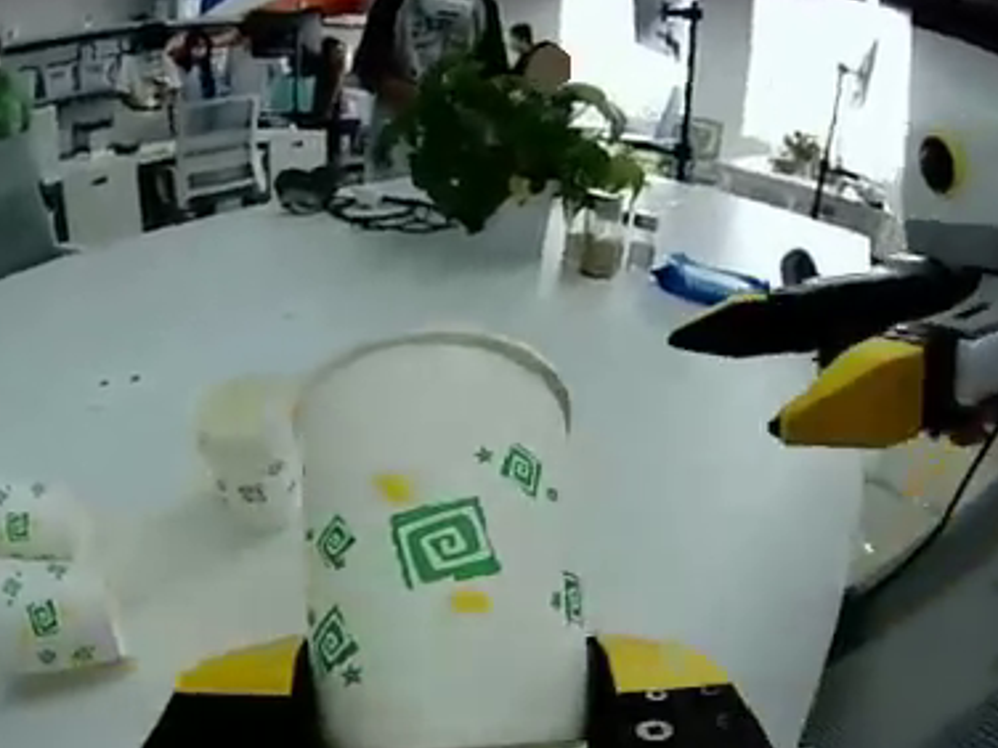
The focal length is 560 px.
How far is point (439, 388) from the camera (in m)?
0.109
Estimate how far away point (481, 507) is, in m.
0.096
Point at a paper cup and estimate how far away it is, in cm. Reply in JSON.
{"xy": [444, 603], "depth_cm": 8.5}
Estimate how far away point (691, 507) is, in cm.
36.7
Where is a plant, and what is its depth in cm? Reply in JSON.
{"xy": [487, 139], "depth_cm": 68.0}
